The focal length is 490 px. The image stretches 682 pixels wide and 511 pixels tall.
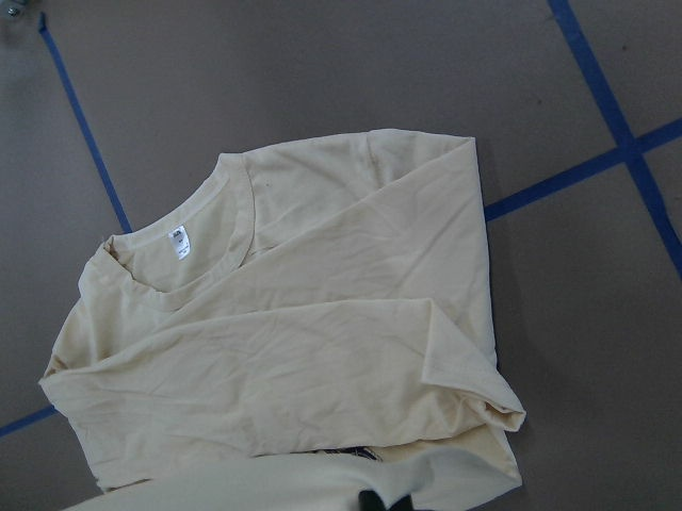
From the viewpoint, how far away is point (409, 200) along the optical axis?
13.75 inches

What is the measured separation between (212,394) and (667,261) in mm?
365

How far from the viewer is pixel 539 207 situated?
323mm

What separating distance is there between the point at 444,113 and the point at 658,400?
230 millimetres

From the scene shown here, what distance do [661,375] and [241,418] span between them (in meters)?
0.32

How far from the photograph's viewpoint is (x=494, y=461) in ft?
1.15

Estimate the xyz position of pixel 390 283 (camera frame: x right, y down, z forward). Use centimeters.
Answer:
(3.6, 2.2, 36.6)

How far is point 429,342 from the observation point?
334mm

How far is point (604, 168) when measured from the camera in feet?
1.00

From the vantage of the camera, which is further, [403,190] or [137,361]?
[137,361]

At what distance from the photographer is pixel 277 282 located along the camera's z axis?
400 millimetres

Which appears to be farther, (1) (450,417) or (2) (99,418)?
(2) (99,418)

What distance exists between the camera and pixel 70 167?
0.48 m

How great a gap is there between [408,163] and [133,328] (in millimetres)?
305

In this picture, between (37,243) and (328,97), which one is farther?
(37,243)

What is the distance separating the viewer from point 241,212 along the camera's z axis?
0.41 metres

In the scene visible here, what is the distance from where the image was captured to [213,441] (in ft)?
1.46

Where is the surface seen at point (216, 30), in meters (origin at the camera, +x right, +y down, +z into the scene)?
(-0.103, -0.183, 0.403)

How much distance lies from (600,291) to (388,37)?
0.22m

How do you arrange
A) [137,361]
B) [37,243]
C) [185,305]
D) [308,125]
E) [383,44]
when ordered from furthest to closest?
[37,243] > [137,361] > [185,305] > [308,125] > [383,44]

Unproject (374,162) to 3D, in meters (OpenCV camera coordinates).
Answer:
(0.024, -0.067, 0.360)

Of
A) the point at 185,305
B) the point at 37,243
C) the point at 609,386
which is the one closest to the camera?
the point at 609,386

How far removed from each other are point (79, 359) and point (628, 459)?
1.614 feet
